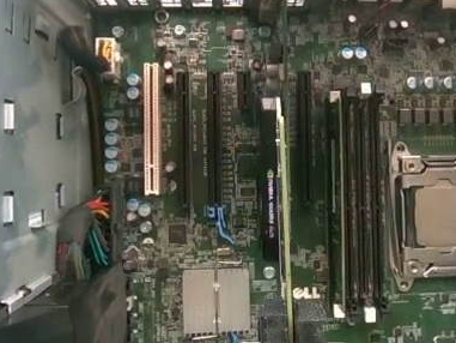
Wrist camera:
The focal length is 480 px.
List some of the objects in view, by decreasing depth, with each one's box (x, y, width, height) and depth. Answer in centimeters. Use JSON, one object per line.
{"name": "black cable", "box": [80, 70, 24, 116], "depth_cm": 29.9}
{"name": "colored wire bundle", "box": [87, 195, 24, 72], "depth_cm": 28.0}
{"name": "black cable", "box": [57, 26, 53, 48], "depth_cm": 25.6}
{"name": "colored wire bundle", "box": [67, 242, 20, 39], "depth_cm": 24.5}

